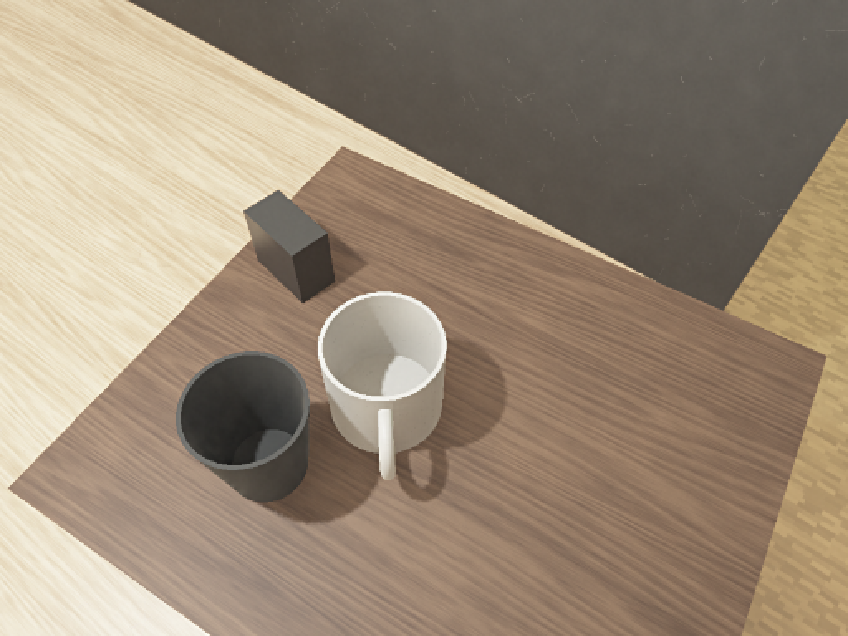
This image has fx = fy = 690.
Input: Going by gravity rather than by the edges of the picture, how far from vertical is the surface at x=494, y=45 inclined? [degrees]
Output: 0
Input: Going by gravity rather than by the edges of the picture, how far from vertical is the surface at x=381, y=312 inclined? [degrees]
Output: 0
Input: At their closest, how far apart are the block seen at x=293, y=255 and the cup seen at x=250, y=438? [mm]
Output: 108
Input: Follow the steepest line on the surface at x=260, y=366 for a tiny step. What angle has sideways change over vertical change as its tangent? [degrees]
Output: 8
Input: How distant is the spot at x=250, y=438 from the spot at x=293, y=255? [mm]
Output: 144
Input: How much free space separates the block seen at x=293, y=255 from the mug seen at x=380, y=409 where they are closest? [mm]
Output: 76
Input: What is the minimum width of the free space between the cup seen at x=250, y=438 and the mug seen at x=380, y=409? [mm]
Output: 16
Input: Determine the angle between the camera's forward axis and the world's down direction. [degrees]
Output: 34
